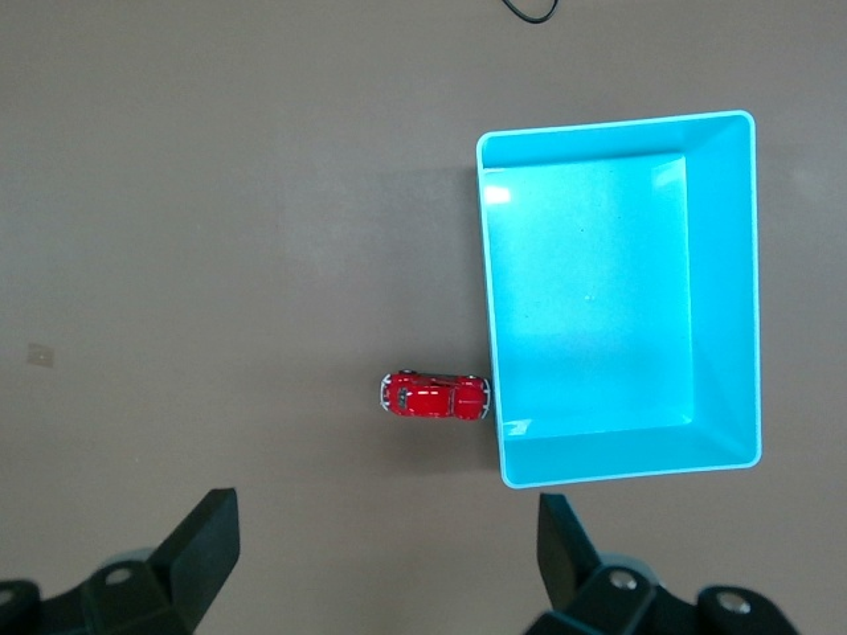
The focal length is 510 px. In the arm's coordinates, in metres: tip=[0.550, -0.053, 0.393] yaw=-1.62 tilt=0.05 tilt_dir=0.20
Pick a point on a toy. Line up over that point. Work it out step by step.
Toy: at (410, 393)
Where the gripper would land: (417, 349)
Gap right in the image: about -0.007 m
Gap up in the image: about -0.041 m
Image right, in the arm's axes = (cos(yaw), sin(yaw)) = (cos(-1.62), sin(-1.62)) = (-0.049, -0.999)
Image up, in the arm's axes = (-sin(yaw), cos(yaw)) = (0.999, -0.049)
Move = gap right * image right + gap up * image up = -0.007 * (-0.049, -0.999) + (-0.041) * (0.999, -0.049) = (-0.041, 0.009) m
New position = tip + move = (0.550, -0.053) + (-0.041, 0.009) = (0.509, -0.044) m
Length of the move = sqrt((-0.041)^2 + 0.009^2) = 0.042 m
Already lined up (within 0.02 m)? 0.042 >= 0.02, so no
